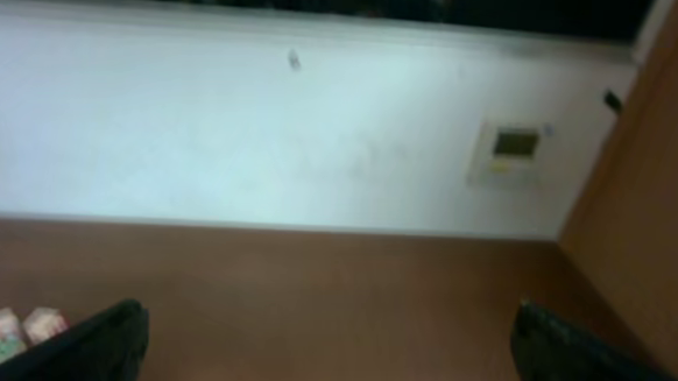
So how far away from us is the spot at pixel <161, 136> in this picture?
0.655 m.
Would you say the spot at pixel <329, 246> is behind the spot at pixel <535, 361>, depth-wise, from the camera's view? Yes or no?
Yes.
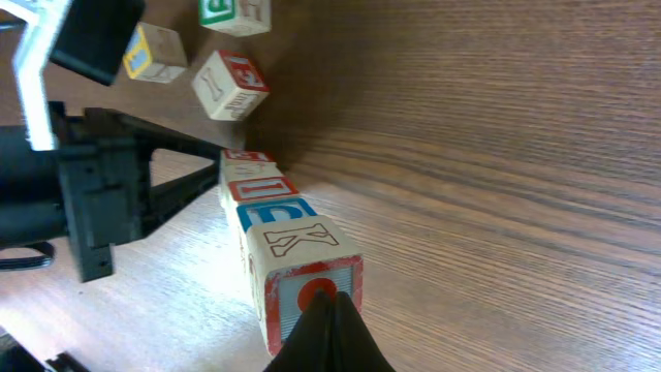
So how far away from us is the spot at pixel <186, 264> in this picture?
0.296 m.
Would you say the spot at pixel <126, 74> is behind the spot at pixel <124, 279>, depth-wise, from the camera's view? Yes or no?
No.
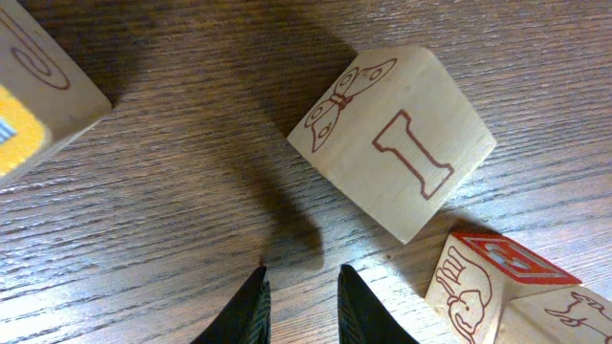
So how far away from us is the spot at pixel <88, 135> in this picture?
0.072 m.
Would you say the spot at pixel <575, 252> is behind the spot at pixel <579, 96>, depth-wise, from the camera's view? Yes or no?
Yes.
